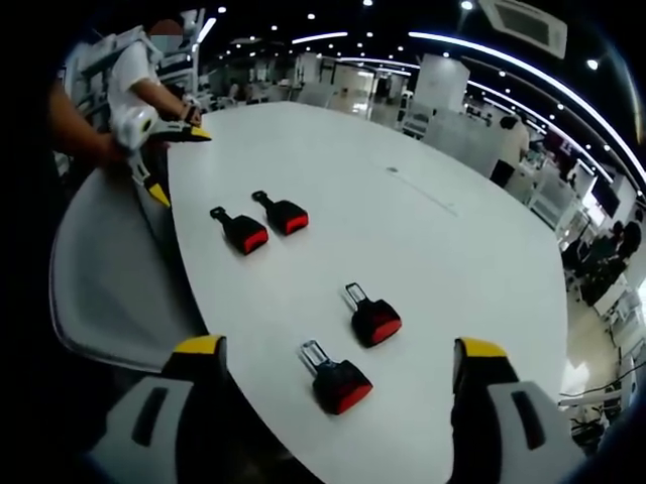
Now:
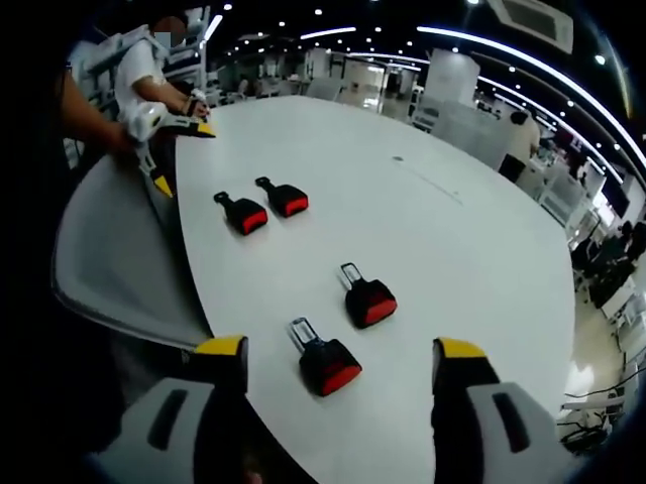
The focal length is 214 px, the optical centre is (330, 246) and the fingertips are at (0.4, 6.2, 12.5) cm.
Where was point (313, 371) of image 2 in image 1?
[326, 392]
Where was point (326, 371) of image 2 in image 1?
[339, 391]
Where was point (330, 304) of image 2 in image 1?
[337, 324]
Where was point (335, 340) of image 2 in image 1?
[346, 361]
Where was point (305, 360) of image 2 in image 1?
[318, 382]
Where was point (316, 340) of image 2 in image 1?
[327, 362]
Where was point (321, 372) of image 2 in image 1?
[335, 392]
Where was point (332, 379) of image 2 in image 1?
[346, 398]
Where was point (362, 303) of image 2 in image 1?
[369, 323]
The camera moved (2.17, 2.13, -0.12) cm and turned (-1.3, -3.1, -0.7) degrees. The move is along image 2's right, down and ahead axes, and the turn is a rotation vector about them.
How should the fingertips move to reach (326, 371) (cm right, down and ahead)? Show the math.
In image 1: (339, 391)
Lens distortion: too large to triangulate
Depth: about 17.2 cm
Right of the camera: about -0.4 cm
Down from the camera: about 11.4 cm
Offset = (right, down, depth) - fingertips = (-0.4, 11.4, 17.2) - (0.4, 6.2, 12.5) = (-0.8, 5.2, 4.7) cm
Between the fingers? no
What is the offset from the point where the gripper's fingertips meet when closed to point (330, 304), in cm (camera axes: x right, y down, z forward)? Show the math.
In image 1: (337, 324)
Lens distortion: small
Corrected for the turn = (337, 324) rotated by (1.3, 3.1, 0.7) degrees = (348, 319)
Parallax in x = 348 - 330 = 18 px
Pixels from centre = 348 - 330 = 18 px
Depth = (focal length * move right - pixels from centre * move ahead) / parallax = (214 * 2.17 - 18 * (-0.12)) / 18 = (464.38 - (-2.16)) / 18 = 466.54 / 18 = 25.9 cm
Right of the camera = (x - centre x) * depth / focal length = (330 - 330) * 25.9 / 214 = 0.0 cm
Down from the camera = (y - centre y) * depth / focal length = (304 - 246) * 25.9 / 214 = 7.0 cm
Offset = (right, down, depth) - fingertips = (0.0, 7.0, 25.9) - (0.4, 6.2, 12.5) = (-0.4, 0.8, 13.4) cm
Between the fingers? no
